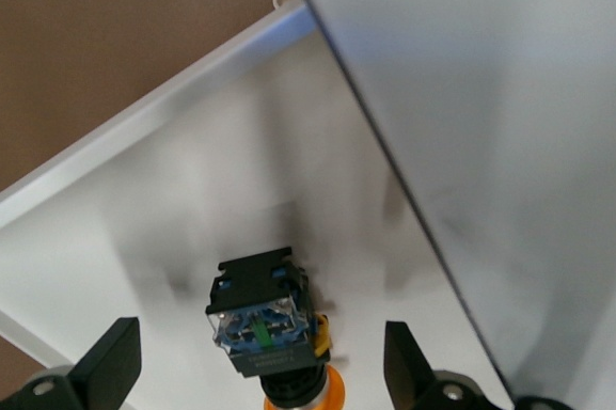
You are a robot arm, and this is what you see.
Q1. In a straight line, how far is the button @ [268, 332] from the fingertips, in inches? Reply in plain English.
A1. It's 0.4 inches.

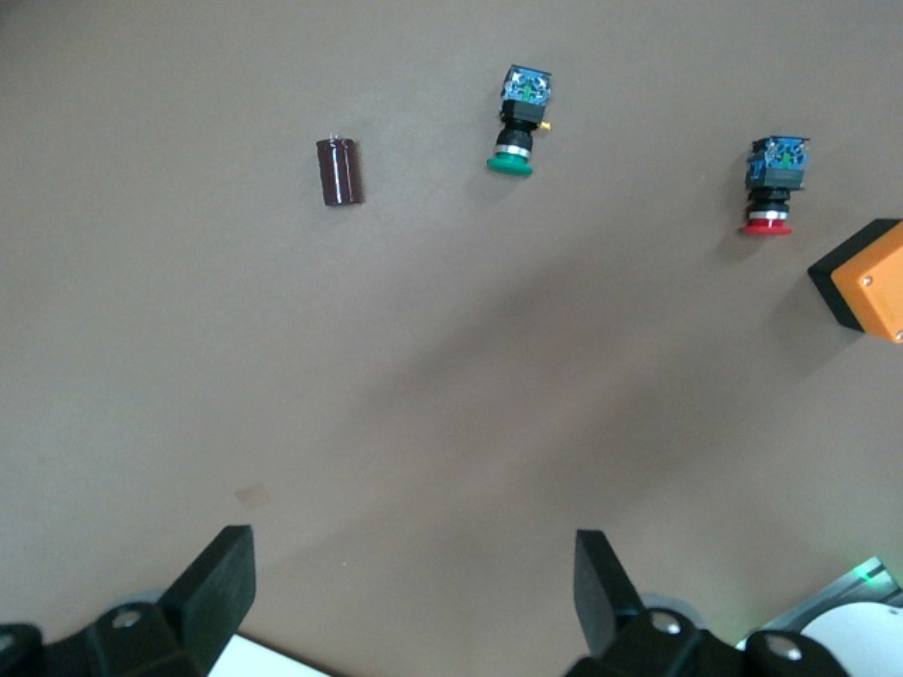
Q2. In a straight line, how far is the red button @ [775, 184] from the fingertips, in inches? Reply in plain English.
A2. It's 17.1 inches.

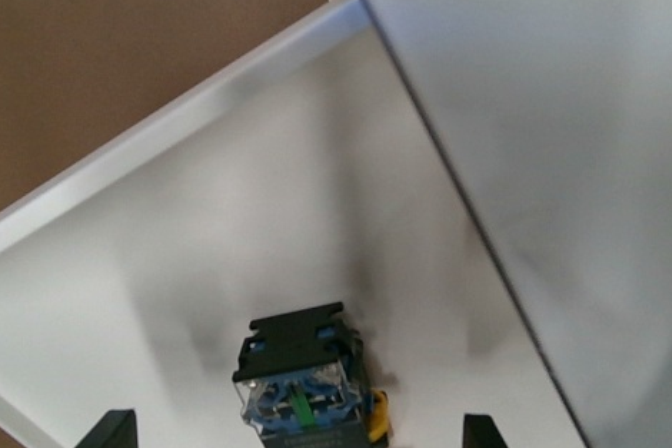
Q3. In a straight line, how far is the button @ [309, 400] from the fingertips, in inches? Reply in plain English.
A3. It's 0.3 inches.

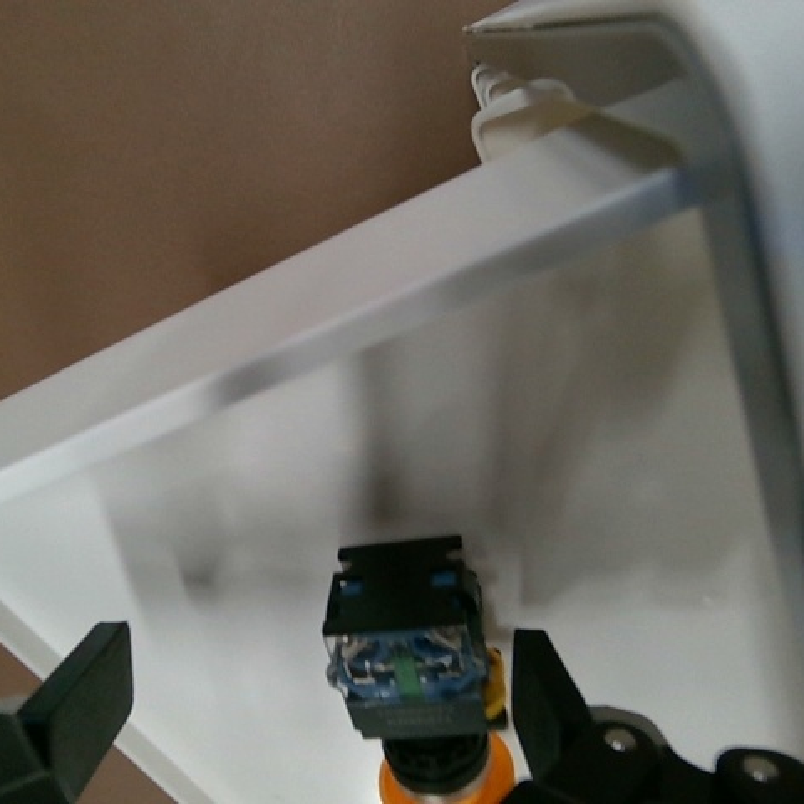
Q4. In a straight line, how far is the button @ [402, 644] from the fingertips, in inches? Reply in plain English.
A4. It's 1.1 inches.

